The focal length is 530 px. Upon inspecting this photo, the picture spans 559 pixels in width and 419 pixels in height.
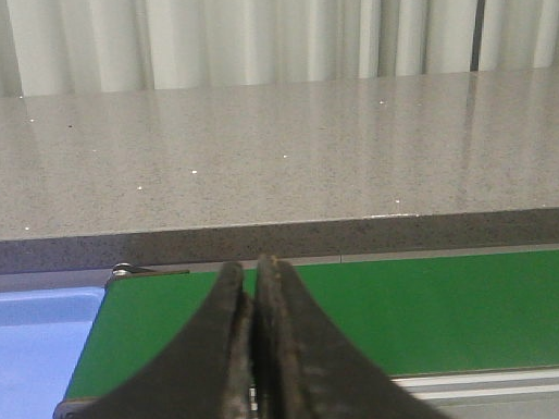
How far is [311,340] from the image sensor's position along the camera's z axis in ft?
0.28

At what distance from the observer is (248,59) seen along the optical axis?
3.619 feet

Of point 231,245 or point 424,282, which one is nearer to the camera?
point 424,282

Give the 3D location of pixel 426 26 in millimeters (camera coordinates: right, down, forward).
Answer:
(313, -389, 1133)

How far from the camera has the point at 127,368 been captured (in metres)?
0.40

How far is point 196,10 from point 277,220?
68.9 cm

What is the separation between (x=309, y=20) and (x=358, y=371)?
3.572 feet

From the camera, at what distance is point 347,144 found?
76.1cm

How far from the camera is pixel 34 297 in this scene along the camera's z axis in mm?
561

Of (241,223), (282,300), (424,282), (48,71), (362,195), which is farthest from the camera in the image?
(48,71)

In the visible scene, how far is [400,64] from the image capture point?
1150 millimetres

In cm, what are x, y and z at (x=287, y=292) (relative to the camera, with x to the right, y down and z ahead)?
(0.2, 1.6, 10.2)

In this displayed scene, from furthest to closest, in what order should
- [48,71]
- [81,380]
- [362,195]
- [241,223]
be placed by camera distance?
[48,71], [362,195], [241,223], [81,380]

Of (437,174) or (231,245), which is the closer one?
(231,245)

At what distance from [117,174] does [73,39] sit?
1.795 ft

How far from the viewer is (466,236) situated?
56.9 cm

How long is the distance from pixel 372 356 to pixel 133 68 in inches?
35.42

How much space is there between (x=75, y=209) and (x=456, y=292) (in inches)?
16.03

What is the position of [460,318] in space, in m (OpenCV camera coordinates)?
(0.144, 0.086, 0.440)

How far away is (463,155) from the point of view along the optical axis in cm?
70.1

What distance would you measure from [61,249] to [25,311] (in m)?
0.08

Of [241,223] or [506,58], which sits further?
[506,58]

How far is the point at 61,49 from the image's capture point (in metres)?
1.09
